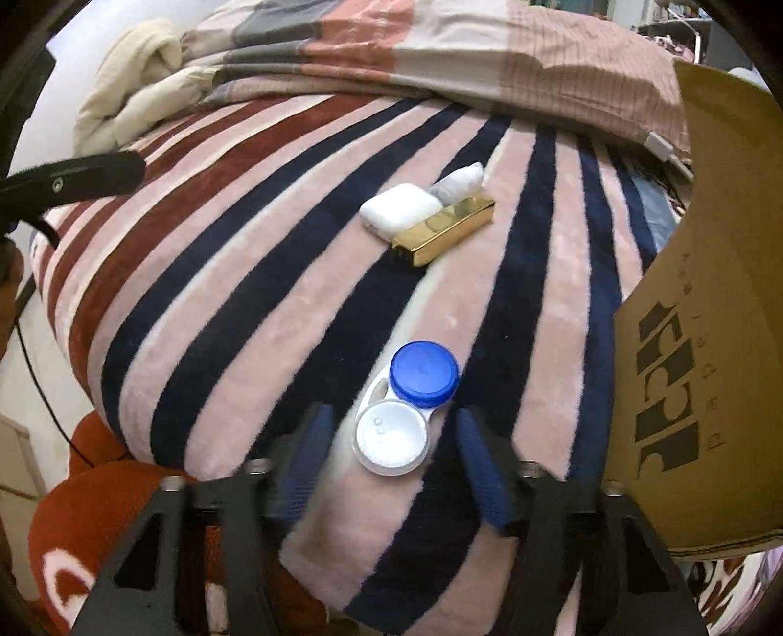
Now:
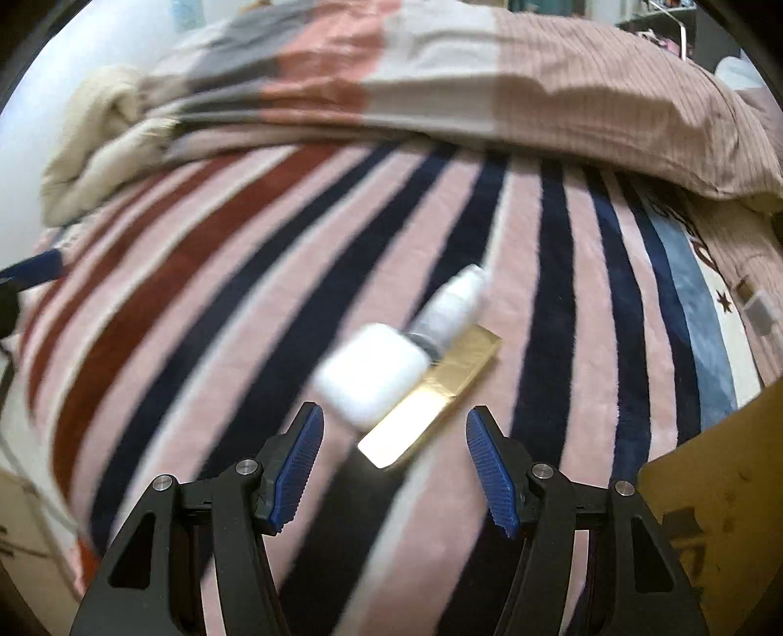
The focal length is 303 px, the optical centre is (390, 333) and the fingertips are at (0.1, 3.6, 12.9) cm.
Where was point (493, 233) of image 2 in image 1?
[491, 157]
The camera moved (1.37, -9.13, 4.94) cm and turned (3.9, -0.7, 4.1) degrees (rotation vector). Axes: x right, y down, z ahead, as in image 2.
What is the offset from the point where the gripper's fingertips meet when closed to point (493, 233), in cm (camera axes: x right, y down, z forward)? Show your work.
In image 1: (491, 157)
Lens distortion: too large to triangulate
Estimated depth ≈ 22.3 cm
Right of the camera ≈ 8.3 cm
Down from the camera ≈ -8.0 cm
From the fingertips = (right, down, depth) - fingertips = (8.3, -8.0, 22.3) - (0.1, 3.6, 12.9) = (8.2, -11.6, 9.4) cm
Would closing now pinch that exact spot? no
